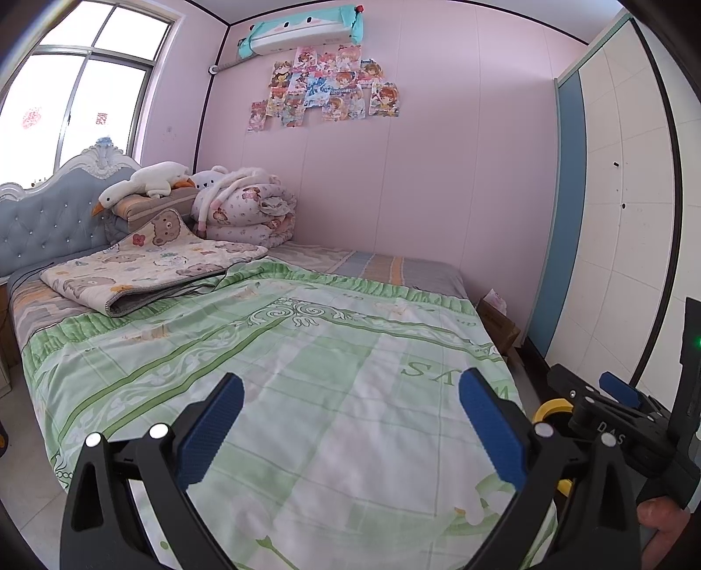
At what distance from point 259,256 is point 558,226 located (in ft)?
5.89

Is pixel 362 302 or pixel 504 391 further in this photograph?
pixel 362 302

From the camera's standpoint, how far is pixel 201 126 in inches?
74.51

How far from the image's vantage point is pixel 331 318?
67.8cm

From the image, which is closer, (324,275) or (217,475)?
(217,475)

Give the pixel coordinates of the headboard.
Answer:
[48,219]

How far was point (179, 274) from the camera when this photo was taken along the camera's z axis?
73.7cm

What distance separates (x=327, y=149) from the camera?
5.590 ft

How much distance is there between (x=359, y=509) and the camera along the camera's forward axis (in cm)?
20.6

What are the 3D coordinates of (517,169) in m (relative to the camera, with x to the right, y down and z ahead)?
(1.103, -0.859, 1.382)

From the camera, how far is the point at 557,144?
47.93 inches

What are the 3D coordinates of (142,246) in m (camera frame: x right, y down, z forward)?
(-1.168, -0.292, 1.156)

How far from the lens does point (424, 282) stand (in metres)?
1.19

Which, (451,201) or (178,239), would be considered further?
(451,201)

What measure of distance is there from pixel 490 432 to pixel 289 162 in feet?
6.87

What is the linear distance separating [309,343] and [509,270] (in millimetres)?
1595

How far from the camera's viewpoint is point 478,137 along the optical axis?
4.591ft

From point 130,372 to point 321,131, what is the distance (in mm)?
1897
